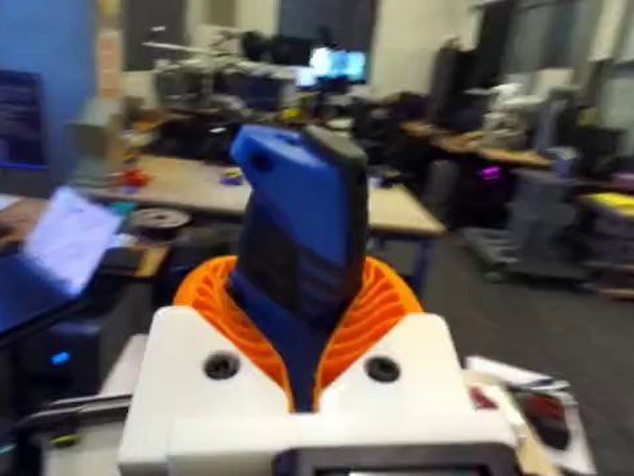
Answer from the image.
How much distance separates the camera from the point at (568, 48)? I need it in centimetres. A rough figure will do. Say it as you would aloud.
=> five hundred two centimetres
For the point at (468, 344) and the point at (492, 32), which is farther from the camera?
=> the point at (492, 32)
depth check: the point at (462, 212) beyond the point at (378, 53)? Reply YES or NO.
=> NO
How far does the point at (465, 70) lie from the point of view of this shot? I need it in centimetres. A rough figure will do. Say it as you would aloud.
=> five hundred seventy centimetres
Is the separation between the point at (511, 74) and the camera under 930 centimetres? Reply YES or NO.
=> YES
